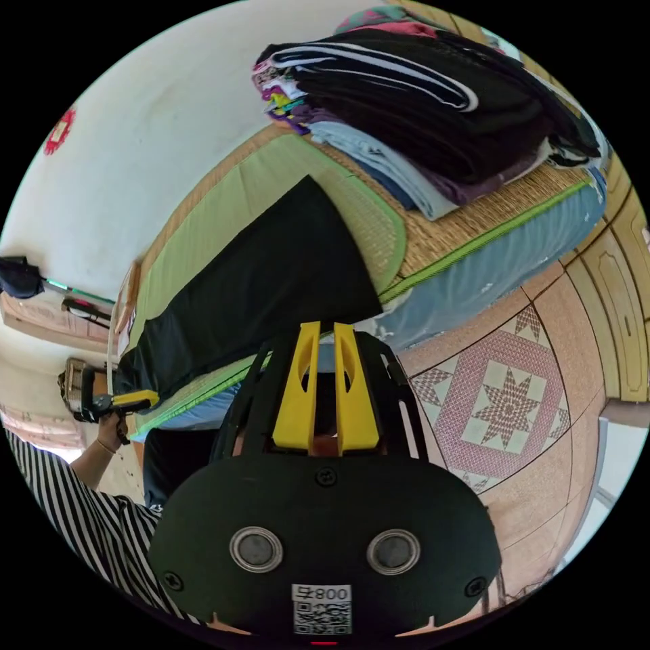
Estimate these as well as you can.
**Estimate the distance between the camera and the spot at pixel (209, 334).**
About 0.289 m

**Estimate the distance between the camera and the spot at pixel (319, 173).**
About 0.267 m

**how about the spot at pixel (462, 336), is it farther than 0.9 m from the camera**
No

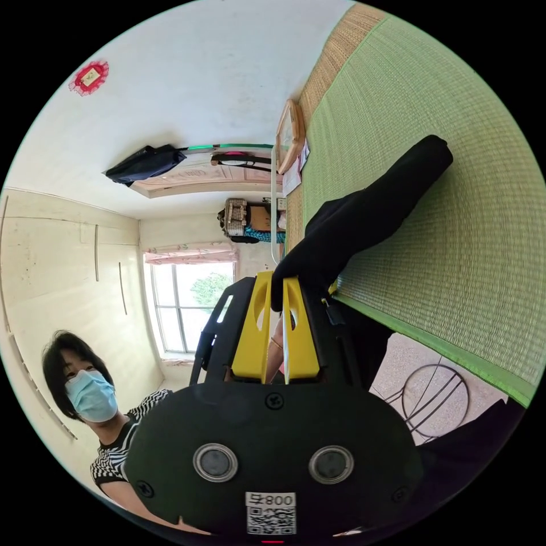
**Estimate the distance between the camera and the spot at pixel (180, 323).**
About 3.182 m

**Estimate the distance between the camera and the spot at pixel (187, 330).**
About 3.234 m

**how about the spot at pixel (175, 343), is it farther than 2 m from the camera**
Yes

